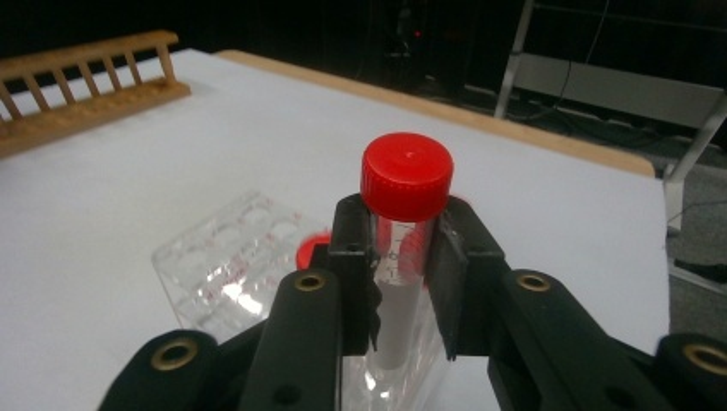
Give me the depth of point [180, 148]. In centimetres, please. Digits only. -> 43.3
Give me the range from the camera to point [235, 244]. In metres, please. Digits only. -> 0.215
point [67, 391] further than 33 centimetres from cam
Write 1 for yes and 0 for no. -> 0
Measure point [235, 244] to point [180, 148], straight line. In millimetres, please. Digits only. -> 273
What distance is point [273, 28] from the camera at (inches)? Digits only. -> 66.9
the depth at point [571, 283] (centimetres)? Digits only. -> 29.1
